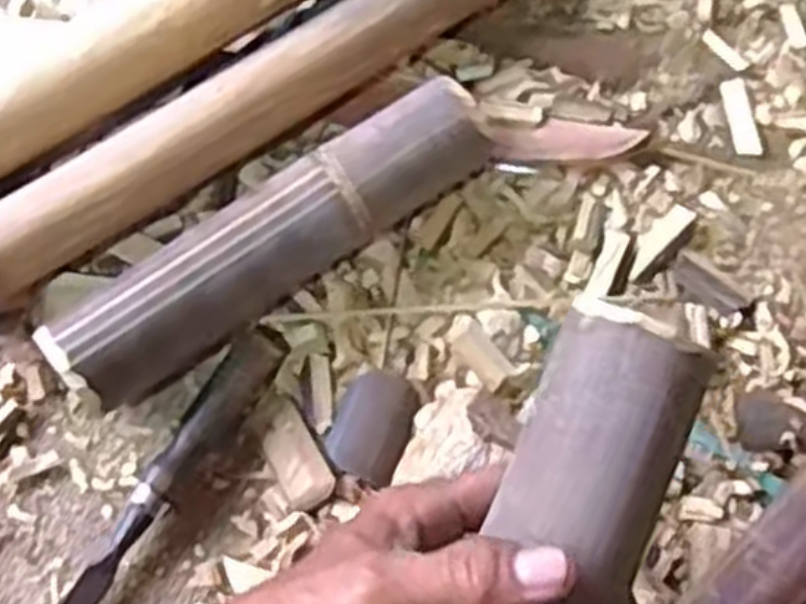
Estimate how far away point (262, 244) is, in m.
0.573
